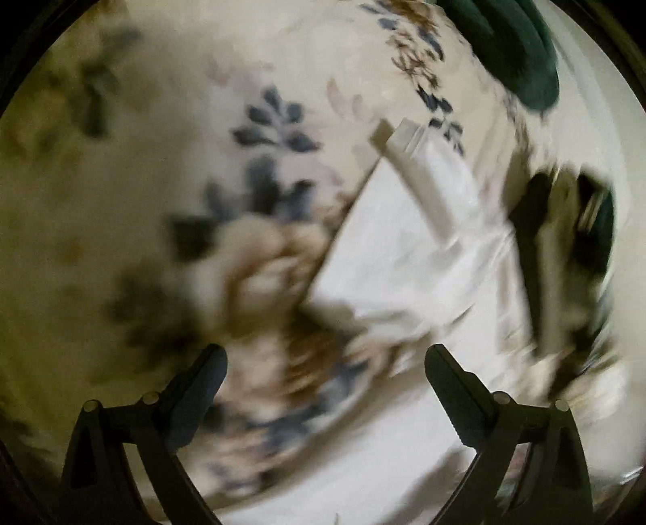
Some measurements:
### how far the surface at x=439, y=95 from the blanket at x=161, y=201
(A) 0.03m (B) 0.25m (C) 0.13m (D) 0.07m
(B)

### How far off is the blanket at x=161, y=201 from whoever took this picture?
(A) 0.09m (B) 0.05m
(A)

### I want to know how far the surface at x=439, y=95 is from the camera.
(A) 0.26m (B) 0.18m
(B)

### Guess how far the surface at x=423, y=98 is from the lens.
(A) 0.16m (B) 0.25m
(A)

